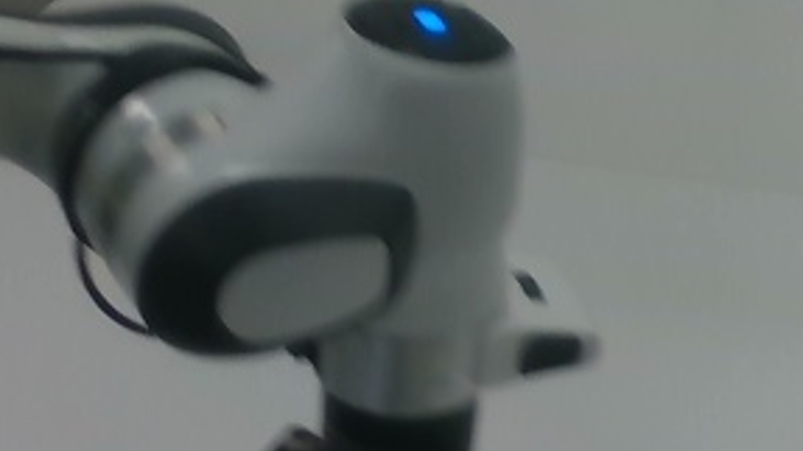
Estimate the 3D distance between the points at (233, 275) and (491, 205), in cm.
11.9
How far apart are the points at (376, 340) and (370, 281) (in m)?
0.06
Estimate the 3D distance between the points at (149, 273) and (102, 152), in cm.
6.0
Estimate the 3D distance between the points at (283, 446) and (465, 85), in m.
0.26
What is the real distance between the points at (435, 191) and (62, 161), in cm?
15.2
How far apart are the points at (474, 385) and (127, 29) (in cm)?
21.5
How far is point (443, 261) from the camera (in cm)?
70.3
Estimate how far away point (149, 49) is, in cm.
69.4
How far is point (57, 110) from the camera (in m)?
0.69
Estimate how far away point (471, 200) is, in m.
0.69
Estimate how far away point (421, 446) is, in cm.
76.6
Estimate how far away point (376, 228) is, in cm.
65.5
